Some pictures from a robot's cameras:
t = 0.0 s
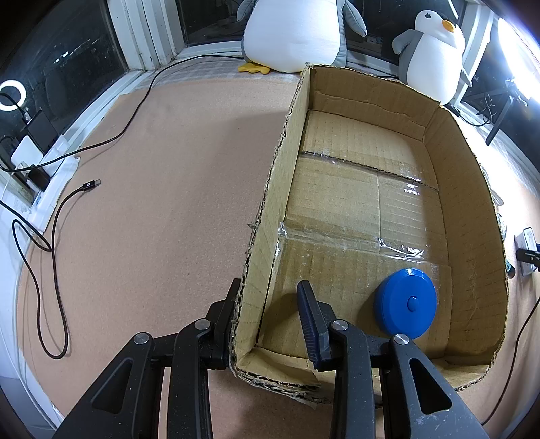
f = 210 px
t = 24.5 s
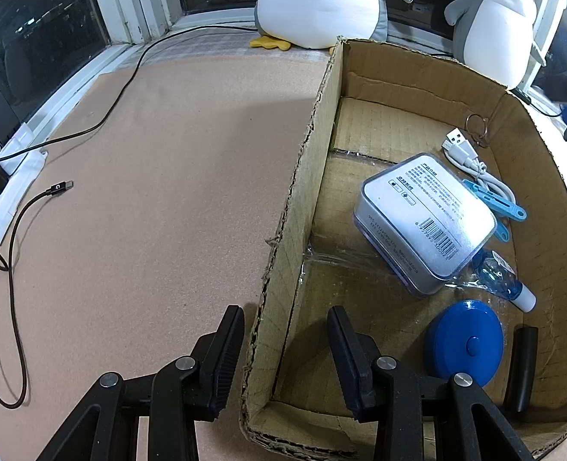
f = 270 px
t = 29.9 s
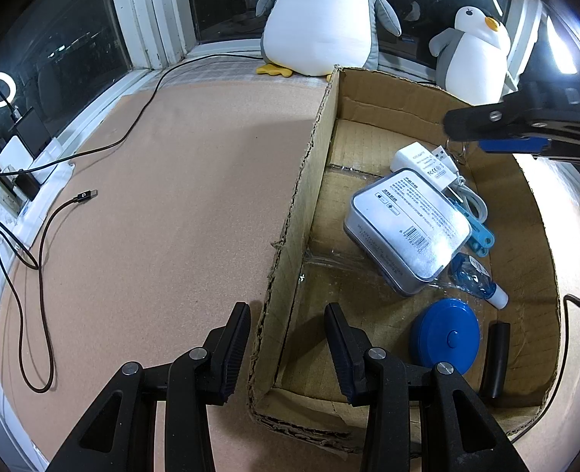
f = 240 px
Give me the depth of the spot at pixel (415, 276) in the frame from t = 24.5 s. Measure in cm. 11.7 centimetres
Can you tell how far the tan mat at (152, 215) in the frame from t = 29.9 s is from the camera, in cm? 16.8 centimetres
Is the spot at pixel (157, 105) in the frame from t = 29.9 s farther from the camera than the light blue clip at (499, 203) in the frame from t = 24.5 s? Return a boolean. True
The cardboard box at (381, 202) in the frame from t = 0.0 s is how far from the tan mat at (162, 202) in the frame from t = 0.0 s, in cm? 19.2 centimetres
